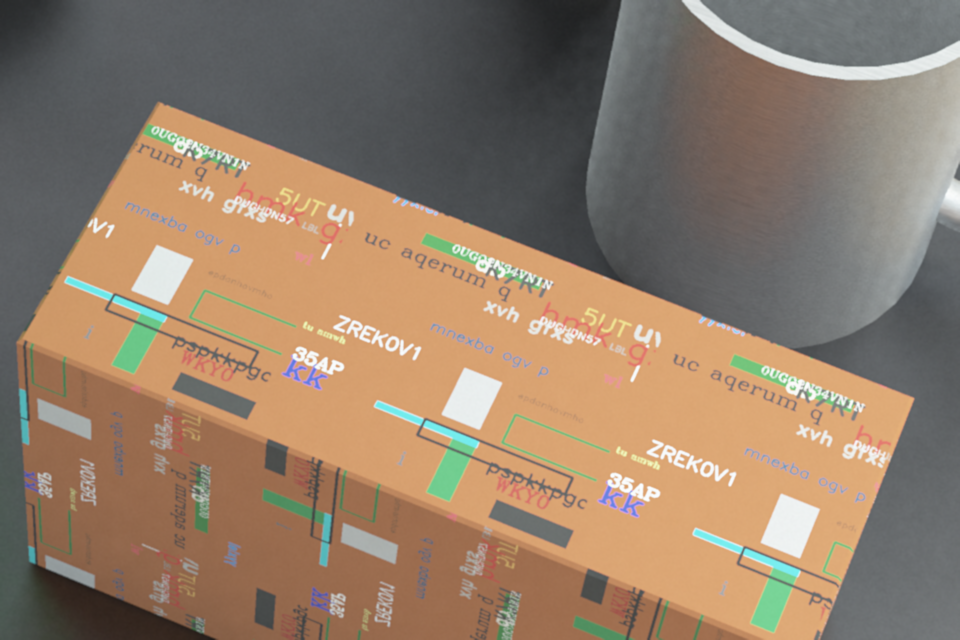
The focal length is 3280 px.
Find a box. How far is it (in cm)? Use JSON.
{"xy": [416, 424], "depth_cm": 60.3}
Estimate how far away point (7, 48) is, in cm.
74.8
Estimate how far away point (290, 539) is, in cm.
62.5
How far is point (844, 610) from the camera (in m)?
0.690
